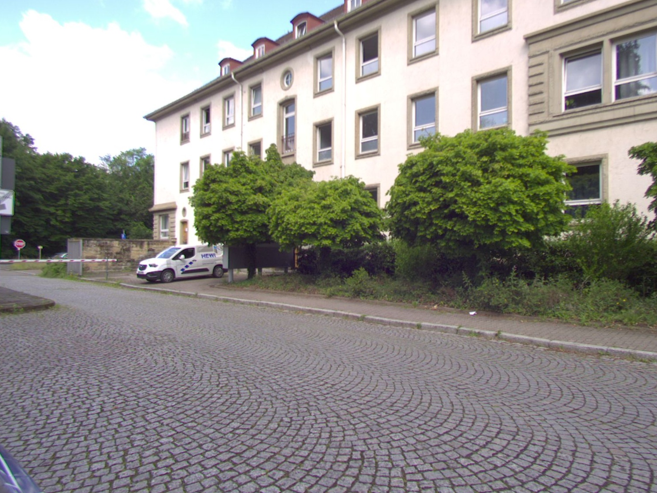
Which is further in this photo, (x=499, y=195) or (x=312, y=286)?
(x=312, y=286)

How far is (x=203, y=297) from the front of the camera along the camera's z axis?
16.1 meters

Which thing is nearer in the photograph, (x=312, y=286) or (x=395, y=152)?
(x=312, y=286)

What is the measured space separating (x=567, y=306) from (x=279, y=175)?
12.4 metres

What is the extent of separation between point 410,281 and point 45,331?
9942 millimetres

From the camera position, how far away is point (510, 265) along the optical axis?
13.6m

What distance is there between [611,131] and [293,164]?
15.2m

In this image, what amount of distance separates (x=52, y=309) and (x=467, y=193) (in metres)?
10.5

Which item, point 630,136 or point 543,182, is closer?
point 543,182

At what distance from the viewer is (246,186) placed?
17405mm

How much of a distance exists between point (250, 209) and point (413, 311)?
8114mm

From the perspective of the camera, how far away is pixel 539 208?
9230 mm

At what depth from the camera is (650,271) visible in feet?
39.5

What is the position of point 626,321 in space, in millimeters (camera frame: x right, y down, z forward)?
(5771, 1421, 8264)

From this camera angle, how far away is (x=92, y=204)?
73.0m

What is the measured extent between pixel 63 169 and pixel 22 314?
234ft

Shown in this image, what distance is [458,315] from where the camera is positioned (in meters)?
10.5

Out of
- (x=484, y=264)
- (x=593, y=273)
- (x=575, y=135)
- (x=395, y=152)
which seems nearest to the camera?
(x=484, y=264)

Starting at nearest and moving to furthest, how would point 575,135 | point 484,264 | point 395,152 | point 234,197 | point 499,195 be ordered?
1. point 499,195
2. point 484,264
3. point 575,135
4. point 234,197
5. point 395,152

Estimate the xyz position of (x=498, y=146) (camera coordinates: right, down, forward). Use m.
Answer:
(3.91, -2.24, 9.89)

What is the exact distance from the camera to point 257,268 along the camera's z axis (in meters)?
20.1

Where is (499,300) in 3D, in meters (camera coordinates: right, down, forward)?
(3.86, 1.17, 9.71)

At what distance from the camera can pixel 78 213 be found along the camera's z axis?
228 ft
